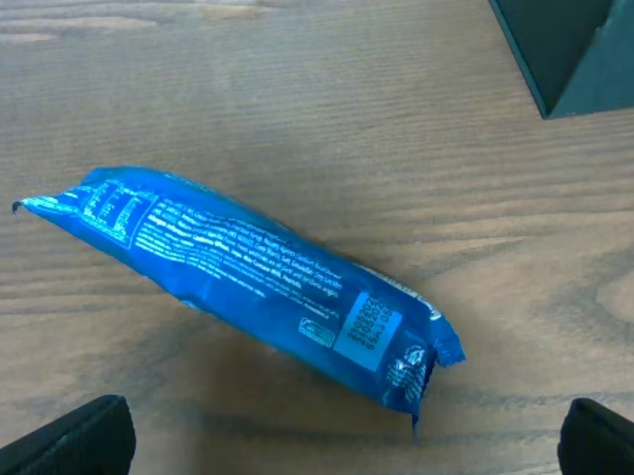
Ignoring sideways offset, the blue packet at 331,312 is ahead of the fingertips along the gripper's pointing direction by 7 cm.
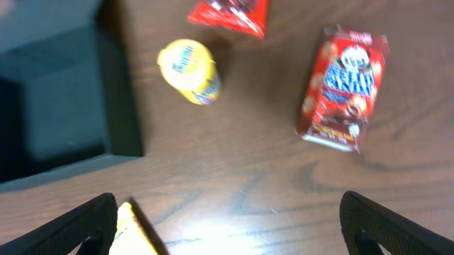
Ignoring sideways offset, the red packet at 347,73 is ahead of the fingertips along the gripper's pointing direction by 20 cm.
